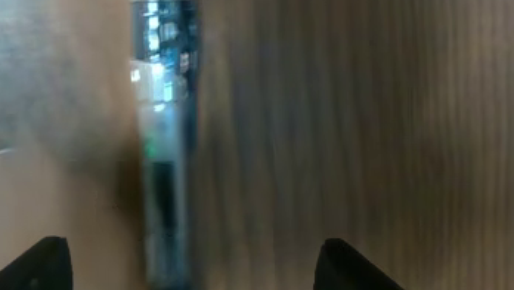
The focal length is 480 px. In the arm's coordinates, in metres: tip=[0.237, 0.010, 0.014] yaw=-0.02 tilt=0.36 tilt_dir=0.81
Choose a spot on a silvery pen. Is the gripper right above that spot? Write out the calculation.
Silvery pen: at (161, 108)
Where the gripper would land: (163, 216)
Offset right in the picture ≈ -0.001 m
Offset up in the picture ≈ 0.027 m
Picture right, in the arm's axes = (cos(yaw), sin(yaw)) = (cos(-0.02), sin(-0.02)) = (1.000, -0.020)
Picture up, in the arm's axes = (-sin(yaw), cos(yaw)) = (0.020, 1.000)
Move = offset right × picture right + offset up × picture up = -0.001 × (1.000, -0.020) + 0.027 × (0.020, 1.000) = (0.000, 0.027) m
Goal = tip + move = (0.237, 0.010) + (0.000, 0.027) = (0.237, 0.037) m
Length of the move = √(0.000² + 0.027²) = 0.027 m
Lined up (within 0.02 m)? 0.027 ≥ 0.02, so no
